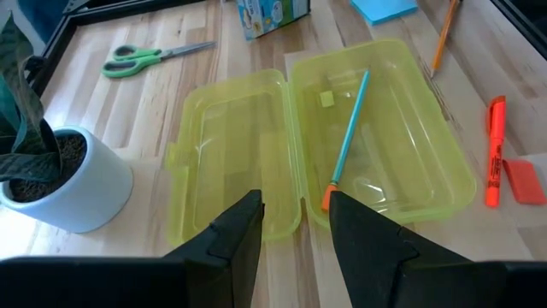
Q: Check the distance from my fingertips to the red-orange pen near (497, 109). (in mm)
A: about 305 mm
